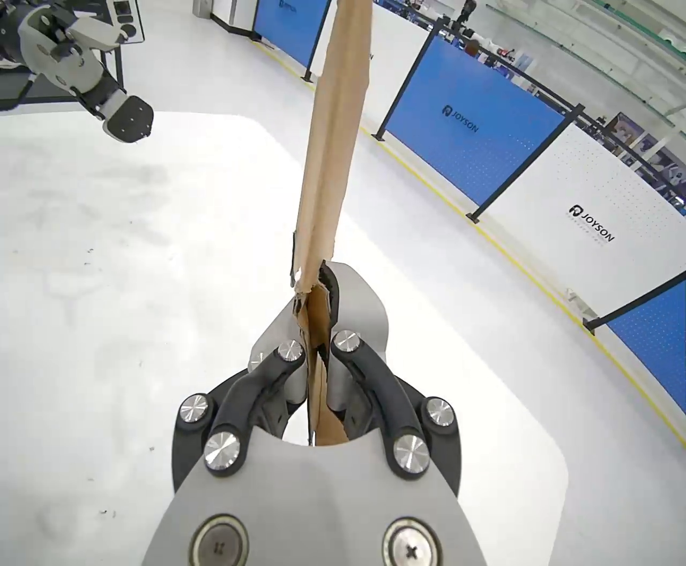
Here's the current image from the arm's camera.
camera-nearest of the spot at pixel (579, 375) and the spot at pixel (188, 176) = the spot at pixel (188, 176)
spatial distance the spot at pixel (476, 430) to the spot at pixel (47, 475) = 46.8 cm
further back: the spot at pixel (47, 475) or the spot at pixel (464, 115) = the spot at pixel (464, 115)
